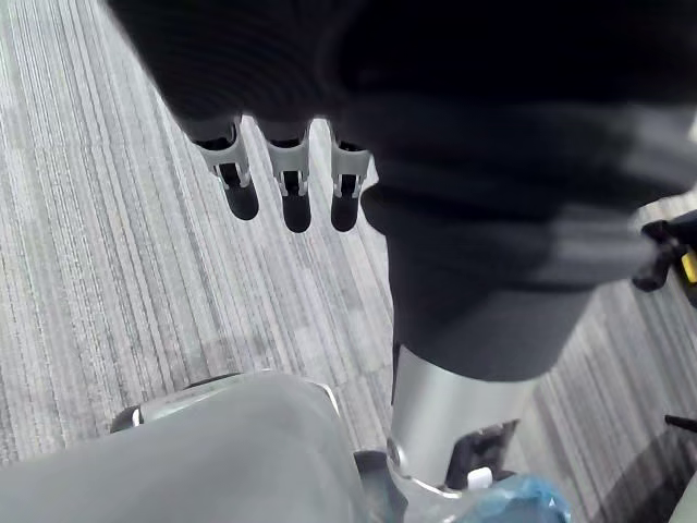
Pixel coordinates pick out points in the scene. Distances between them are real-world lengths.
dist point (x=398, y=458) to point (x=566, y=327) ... 6.8 cm
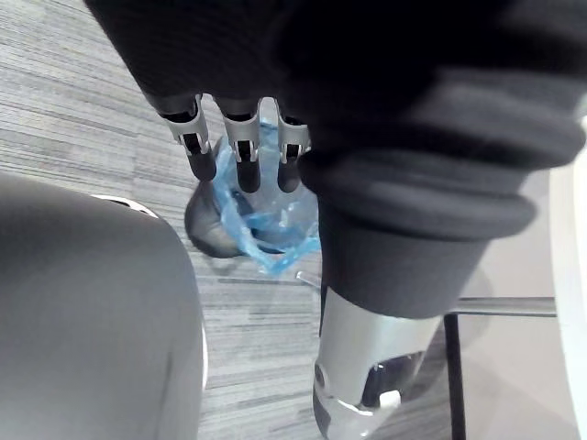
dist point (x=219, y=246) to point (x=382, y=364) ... 55.1 cm
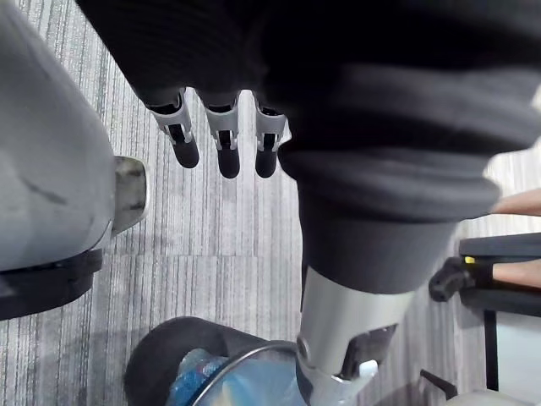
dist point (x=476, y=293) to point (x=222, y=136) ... 115.4 cm
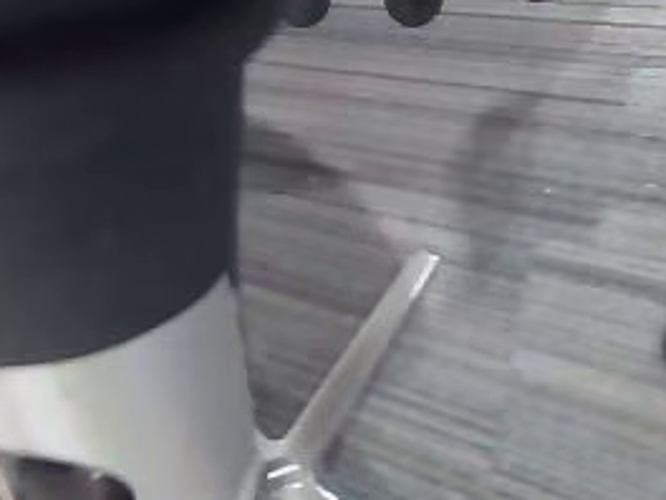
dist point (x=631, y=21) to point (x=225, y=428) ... 59.4 cm
